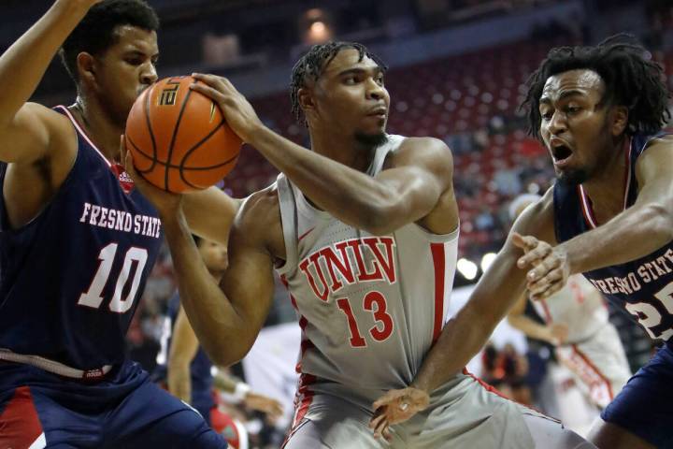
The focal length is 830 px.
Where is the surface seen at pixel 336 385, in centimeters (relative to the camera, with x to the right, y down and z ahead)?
(0, 58, 302)

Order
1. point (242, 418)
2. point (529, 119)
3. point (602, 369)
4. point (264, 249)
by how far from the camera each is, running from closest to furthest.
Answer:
1. point (264, 249)
2. point (529, 119)
3. point (602, 369)
4. point (242, 418)

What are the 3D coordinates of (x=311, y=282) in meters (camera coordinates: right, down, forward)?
(-0.09, 0.21, 3.01)

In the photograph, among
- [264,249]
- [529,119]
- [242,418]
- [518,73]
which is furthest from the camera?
[518,73]

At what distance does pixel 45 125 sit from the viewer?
2924 millimetres

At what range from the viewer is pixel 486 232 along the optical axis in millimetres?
12867

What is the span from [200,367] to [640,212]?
12.4ft

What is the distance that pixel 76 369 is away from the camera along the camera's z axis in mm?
3043

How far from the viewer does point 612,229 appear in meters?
2.73

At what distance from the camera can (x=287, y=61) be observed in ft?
66.8

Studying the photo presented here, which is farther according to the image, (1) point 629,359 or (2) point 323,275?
(1) point 629,359

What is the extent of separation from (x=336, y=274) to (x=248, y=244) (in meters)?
0.36

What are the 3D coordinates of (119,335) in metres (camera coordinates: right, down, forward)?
(-0.83, 0.42, 3.18)

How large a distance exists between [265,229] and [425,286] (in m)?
0.63

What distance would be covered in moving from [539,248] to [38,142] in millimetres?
1699

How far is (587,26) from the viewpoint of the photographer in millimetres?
19391

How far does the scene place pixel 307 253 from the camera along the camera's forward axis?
3.03 meters

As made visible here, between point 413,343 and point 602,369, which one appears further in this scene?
point 602,369

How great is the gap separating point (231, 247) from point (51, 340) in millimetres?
723

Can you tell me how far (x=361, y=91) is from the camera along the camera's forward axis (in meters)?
3.12

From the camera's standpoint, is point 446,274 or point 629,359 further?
point 629,359

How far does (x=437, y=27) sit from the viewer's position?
2052 centimetres

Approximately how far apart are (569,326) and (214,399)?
2965 millimetres
